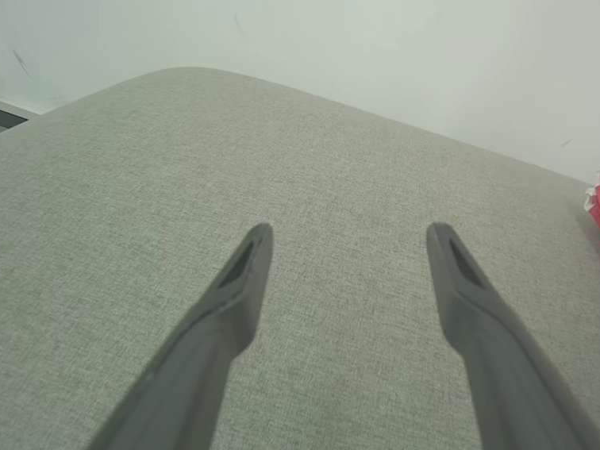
what's the gap in depth from the spot at pixel (594, 337) to the spot at pixel (421, 154)
Round it.
=> 6 in
How much further away from here is the spot at pixel (25, 155) than the spot at pixel (94, 345)? Round it.
=> 4 in
which of the spot at pixel (385, 85) and the spot at pixel (36, 355) does the camera see from farther away
=> The spot at pixel (385, 85)
What's the z-distance of the spot at pixel (457, 178) from the camera? Round it.
=> 14 in
